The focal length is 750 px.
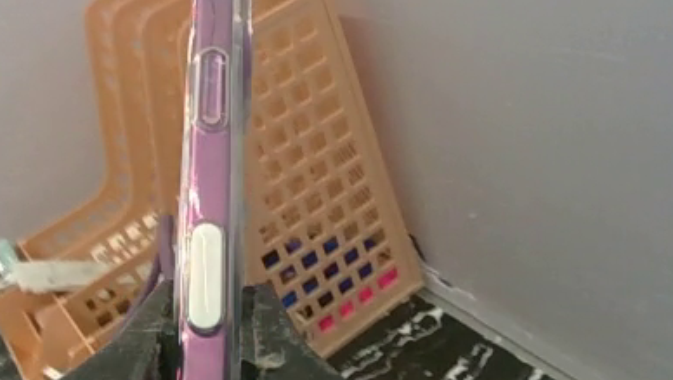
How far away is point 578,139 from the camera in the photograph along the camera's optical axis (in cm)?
43.1

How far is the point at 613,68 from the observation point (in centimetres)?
38.4

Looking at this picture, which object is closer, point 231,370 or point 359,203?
point 231,370

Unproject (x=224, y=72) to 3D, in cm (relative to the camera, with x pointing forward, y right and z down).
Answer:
(12.6, -1.9, -2.0)

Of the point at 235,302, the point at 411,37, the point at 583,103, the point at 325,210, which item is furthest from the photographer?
the point at 325,210

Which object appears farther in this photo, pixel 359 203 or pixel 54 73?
pixel 54 73

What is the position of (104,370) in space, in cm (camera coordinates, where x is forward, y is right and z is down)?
(9.3, -3.0, 2.3)

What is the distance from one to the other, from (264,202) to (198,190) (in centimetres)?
41.6

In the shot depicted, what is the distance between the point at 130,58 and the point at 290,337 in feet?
2.161

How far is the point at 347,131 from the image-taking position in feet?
1.834

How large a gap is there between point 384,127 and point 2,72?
1.438 feet

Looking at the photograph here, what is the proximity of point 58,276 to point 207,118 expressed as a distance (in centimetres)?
59.2

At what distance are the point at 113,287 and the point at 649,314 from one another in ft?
1.433

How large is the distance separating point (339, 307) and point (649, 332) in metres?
0.234

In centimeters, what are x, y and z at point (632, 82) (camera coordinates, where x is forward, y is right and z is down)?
(38.0, 14.1, -5.1)

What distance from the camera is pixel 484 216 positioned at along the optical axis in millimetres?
544

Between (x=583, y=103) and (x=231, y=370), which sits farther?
(x=583, y=103)

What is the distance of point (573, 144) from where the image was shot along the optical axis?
0.435 m

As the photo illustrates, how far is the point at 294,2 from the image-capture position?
506 millimetres

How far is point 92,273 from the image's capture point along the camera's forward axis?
26.85 inches

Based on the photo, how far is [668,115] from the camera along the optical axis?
372 mm

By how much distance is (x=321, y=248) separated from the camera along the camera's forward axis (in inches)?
22.64

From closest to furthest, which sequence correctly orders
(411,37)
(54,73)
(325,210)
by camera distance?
(411,37)
(325,210)
(54,73)
